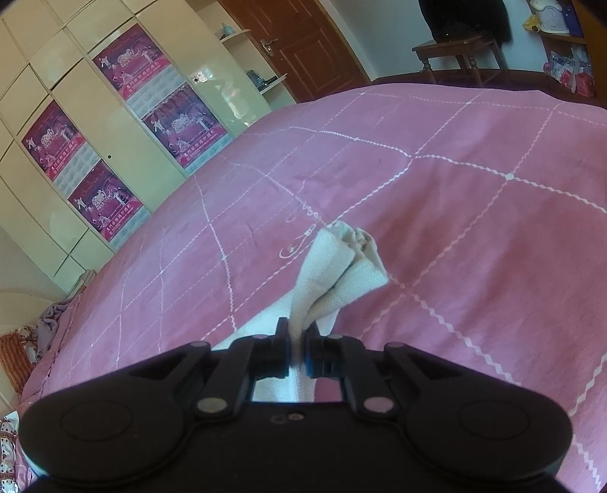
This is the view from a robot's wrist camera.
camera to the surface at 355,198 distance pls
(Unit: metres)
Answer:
approximately 0.328 metres
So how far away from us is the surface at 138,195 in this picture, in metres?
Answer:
approximately 1.745 metres
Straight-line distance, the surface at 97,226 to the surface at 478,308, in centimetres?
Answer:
approximately 224.0 centimetres
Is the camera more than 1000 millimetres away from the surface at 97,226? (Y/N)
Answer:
Y
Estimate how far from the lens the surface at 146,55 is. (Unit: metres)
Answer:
approximately 1.334 metres
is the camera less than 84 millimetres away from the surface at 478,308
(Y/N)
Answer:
N
